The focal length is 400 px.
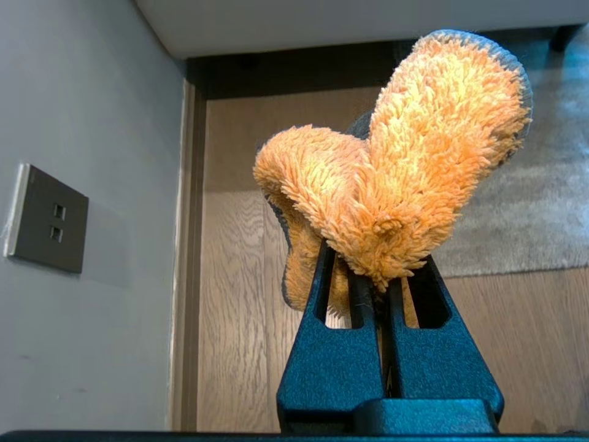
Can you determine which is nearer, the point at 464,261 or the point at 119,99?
the point at 119,99

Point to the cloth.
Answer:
[397, 165]

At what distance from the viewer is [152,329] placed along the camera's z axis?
0.58 m

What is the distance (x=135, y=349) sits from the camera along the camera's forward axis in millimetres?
534

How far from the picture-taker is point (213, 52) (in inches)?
27.06

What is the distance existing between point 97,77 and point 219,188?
1.041 feet

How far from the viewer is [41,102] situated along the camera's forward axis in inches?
15.88

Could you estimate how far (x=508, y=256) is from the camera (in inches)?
26.15

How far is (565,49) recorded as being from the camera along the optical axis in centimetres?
77.0

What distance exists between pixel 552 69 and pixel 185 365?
0.88 metres

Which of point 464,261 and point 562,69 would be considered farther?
point 562,69

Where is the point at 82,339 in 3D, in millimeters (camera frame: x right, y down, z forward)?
(-219, 123, 434)

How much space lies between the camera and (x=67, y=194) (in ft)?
1.38

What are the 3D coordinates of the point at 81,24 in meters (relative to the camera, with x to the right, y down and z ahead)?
(-0.237, -0.220, 0.474)

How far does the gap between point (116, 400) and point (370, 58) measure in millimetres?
747

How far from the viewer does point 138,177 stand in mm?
578

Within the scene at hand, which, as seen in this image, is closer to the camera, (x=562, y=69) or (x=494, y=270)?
(x=494, y=270)

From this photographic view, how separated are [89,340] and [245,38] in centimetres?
48.9
